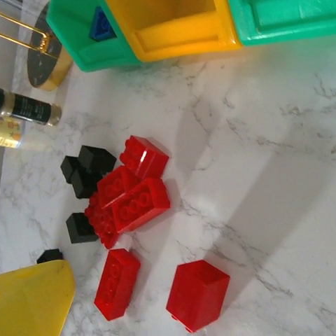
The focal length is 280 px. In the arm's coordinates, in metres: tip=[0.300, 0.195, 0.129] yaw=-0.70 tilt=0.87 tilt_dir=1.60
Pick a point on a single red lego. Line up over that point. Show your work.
Single red lego: pixel (197, 294)
Where the gripper would land: (317, 249)
Offset right in the image ≈ -0.078 m
Offset up in the image ≈ -0.035 m
Image right, in the arm's axes = (cos(yaw), sin(yaw)) = (cos(-0.70), sin(-0.70)) = (0.765, -0.644)
Image up, in the arm's axes = (-sin(yaw), cos(yaw)) = (0.644, 0.765)
Move = offset right × image right + offset up × image up = -0.078 × (0.765, -0.644) + (-0.035) × (0.644, 0.765) = (-0.082, 0.023) m
Target = tip + move = (0.300, 0.195) + (-0.082, 0.023) = (0.218, 0.218) m
Length of the move = √((-0.082)² + 0.023²) = 0.085 m
Lined up to begin with (within 0.02 m)? 0.085 ≥ 0.02, so no
